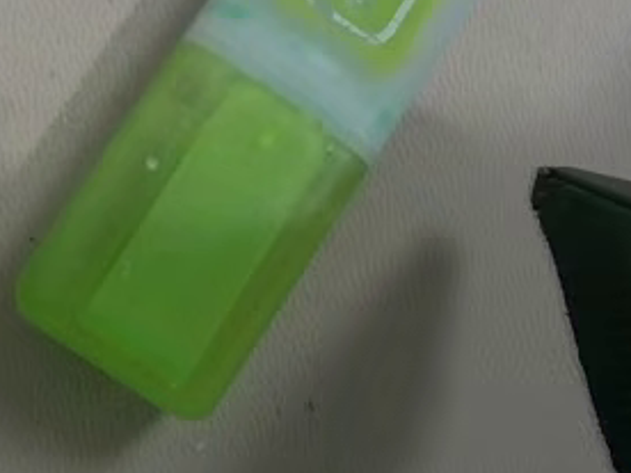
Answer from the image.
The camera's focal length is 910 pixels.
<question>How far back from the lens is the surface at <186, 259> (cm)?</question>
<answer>8.9 centimetres</answer>
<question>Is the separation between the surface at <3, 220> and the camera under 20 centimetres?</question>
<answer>yes</answer>
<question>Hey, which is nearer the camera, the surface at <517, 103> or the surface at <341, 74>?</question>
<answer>the surface at <341, 74></answer>
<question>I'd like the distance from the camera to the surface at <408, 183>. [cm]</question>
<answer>11.0 centimetres</answer>
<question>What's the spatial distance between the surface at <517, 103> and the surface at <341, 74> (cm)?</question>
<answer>3.0 centimetres</answer>
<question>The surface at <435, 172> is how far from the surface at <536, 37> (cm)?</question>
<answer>2.2 centimetres</answer>
